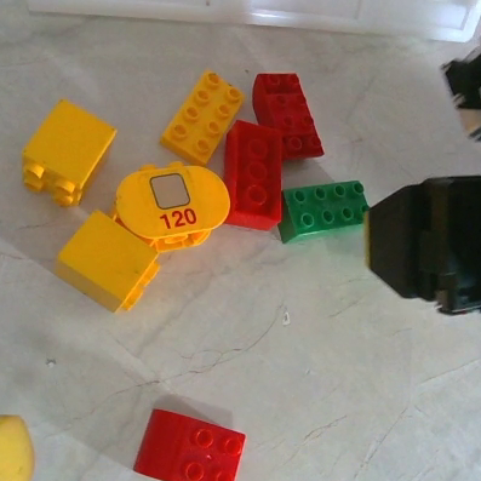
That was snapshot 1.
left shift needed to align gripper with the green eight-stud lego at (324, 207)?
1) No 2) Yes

1

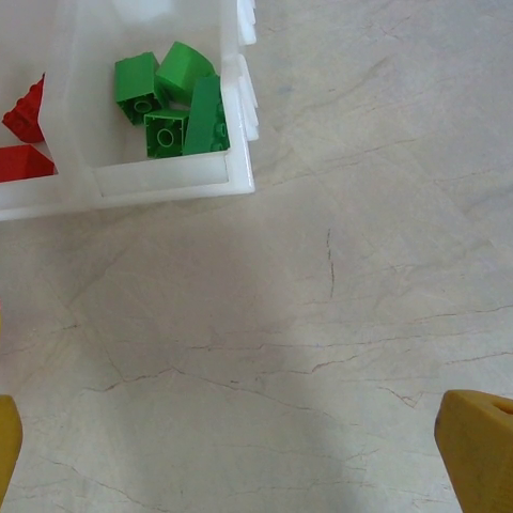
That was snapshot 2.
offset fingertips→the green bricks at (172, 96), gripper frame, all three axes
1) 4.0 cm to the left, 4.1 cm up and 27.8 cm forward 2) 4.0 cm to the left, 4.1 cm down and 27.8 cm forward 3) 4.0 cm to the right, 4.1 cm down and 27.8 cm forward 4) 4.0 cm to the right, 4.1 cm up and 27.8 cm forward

1

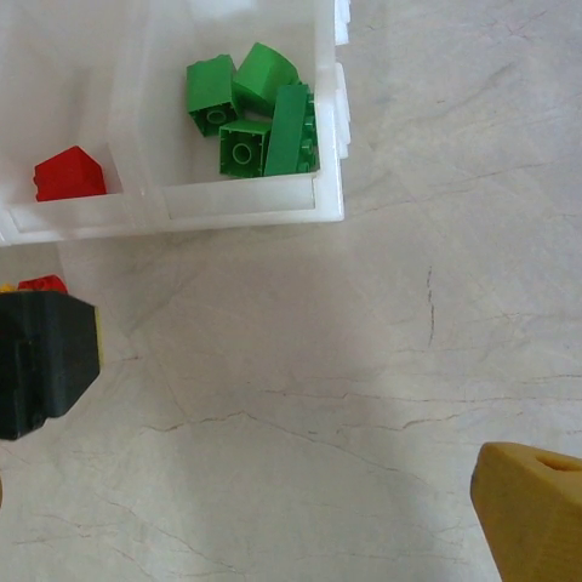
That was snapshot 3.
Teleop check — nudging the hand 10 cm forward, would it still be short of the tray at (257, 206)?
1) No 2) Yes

2

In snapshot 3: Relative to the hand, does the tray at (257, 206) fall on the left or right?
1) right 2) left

1

